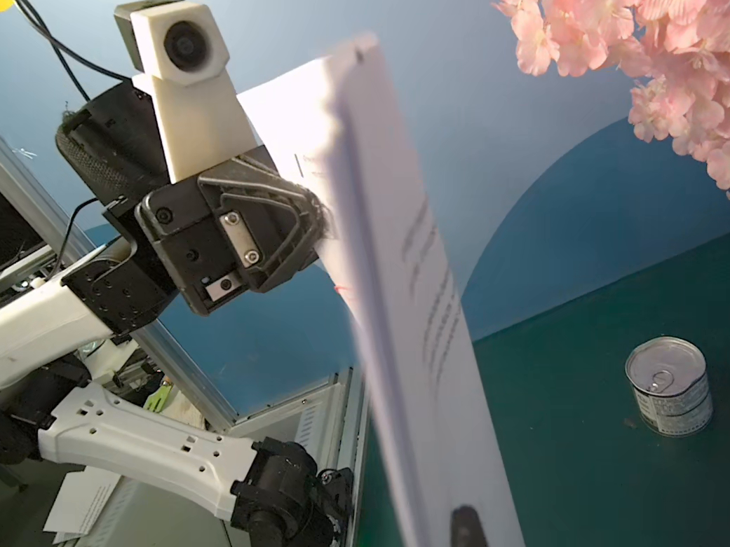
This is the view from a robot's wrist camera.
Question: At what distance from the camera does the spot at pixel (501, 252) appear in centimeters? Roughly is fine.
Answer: That's 73 centimetres.

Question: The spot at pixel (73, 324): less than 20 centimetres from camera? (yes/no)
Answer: no

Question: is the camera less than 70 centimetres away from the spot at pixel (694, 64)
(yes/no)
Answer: yes

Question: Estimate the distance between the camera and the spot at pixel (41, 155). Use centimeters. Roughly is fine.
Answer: I'd estimate 75 centimetres.

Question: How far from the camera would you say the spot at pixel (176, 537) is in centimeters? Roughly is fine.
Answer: I'd estimate 77 centimetres.

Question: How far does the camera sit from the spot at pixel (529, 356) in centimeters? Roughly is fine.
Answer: Somewhere near 67 centimetres.

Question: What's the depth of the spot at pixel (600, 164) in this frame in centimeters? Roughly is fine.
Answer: Close to 65 centimetres.

